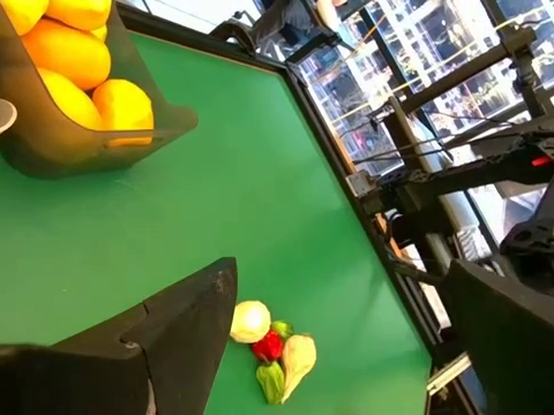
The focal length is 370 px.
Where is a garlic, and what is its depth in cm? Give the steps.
Position in the image: (251, 321)
Edge pixels: (247, 342), (255, 301)
Apparent size = sqrt((255 - 247)**2 + (342 - 301)**2) = 42 px
Real size ~ 3.9 cm
Distance from the camera = focal length * real size / apparent size = 370 * 3.9 / 42 = 34.4 cm
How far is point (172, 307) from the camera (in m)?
0.074
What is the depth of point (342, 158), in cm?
85.8
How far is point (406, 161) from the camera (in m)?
1.069
